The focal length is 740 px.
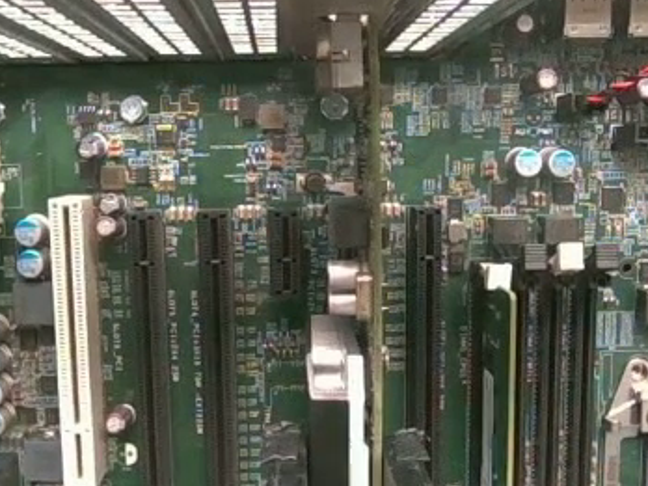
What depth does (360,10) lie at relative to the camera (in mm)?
147

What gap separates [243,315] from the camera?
0.736 feet

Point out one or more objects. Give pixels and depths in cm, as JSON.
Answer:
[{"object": "gpu", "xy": [337, 431], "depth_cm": 15.4}, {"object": "green motherboard", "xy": [239, 153], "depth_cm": 21.8}]

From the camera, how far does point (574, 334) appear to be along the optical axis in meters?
0.227

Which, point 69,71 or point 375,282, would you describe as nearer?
point 375,282

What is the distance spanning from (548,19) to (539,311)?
0.285 ft

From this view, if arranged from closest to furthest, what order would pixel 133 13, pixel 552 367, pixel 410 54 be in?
pixel 133 13 < pixel 410 54 < pixel 552 367

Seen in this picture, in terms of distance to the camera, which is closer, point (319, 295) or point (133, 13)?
point (133, 13)

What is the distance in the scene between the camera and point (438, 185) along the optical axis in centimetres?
22.2

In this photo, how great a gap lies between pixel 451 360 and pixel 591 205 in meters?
0.063

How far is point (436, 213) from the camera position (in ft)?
0.713

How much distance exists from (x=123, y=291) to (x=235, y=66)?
76mm

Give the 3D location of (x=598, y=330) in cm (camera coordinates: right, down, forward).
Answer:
(8.5, 2.7, 23.0)

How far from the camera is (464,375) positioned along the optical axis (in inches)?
9.00

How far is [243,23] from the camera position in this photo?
157 millimetres

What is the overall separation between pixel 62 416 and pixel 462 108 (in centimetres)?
14.9

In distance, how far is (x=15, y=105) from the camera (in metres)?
0.213

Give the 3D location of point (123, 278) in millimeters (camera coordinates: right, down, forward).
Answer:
(-61, 11, 220)
